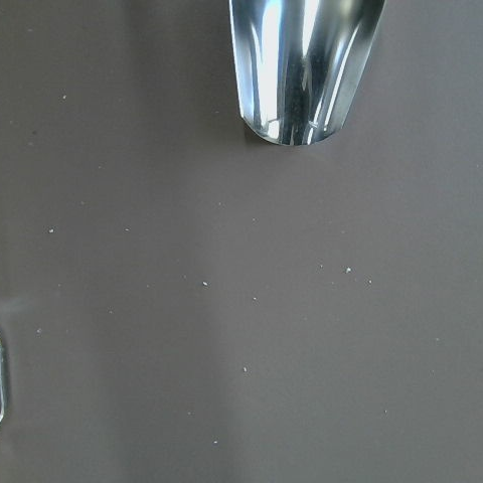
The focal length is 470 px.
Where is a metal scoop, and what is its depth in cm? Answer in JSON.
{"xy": [304, 65], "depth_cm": 29.7}
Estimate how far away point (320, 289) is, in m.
0.333
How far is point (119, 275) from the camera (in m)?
0.339
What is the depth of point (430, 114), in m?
0.319
